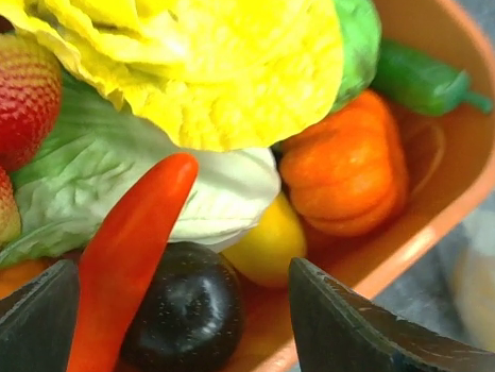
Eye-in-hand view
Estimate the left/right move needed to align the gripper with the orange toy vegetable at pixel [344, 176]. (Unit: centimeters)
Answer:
8.0 cm right
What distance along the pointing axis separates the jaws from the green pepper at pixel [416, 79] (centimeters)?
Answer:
12.4 cm
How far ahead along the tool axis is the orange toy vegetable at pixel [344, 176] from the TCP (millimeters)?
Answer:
77 mm
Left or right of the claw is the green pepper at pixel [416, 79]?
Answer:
right
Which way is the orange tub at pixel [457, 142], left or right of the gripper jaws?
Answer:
right
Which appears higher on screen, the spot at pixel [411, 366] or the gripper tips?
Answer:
the gripper tips
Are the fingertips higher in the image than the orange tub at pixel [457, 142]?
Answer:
no
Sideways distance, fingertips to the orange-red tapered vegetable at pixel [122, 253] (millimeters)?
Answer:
20 mm left
